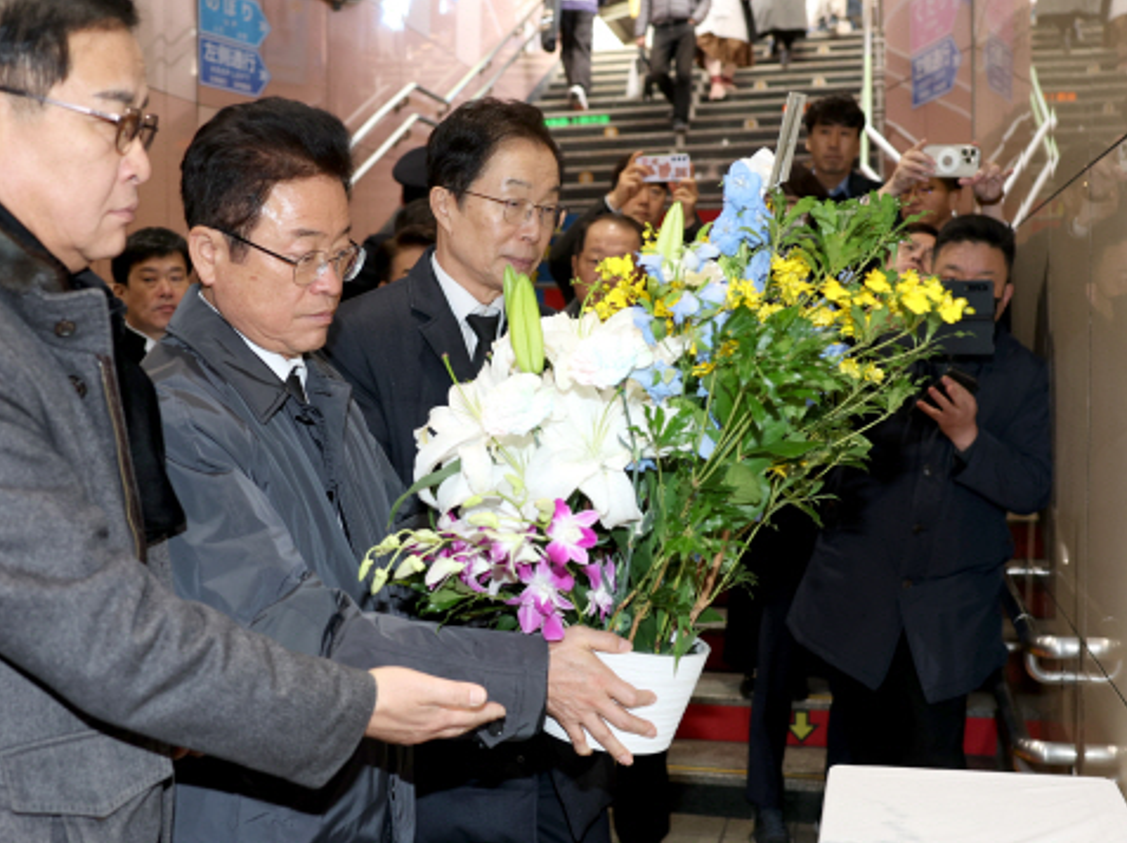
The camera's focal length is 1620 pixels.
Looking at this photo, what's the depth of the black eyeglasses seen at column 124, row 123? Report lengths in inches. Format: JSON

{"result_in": 61.7}

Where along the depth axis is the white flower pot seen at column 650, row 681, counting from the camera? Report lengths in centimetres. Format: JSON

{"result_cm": 175.5}

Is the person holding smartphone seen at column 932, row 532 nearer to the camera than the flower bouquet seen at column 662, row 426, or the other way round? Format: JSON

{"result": "flower bouquet"}

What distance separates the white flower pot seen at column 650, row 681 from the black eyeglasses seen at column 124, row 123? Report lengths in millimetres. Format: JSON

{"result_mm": 792}

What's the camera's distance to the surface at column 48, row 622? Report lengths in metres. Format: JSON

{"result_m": 1.436}

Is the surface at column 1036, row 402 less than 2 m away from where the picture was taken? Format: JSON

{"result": false}

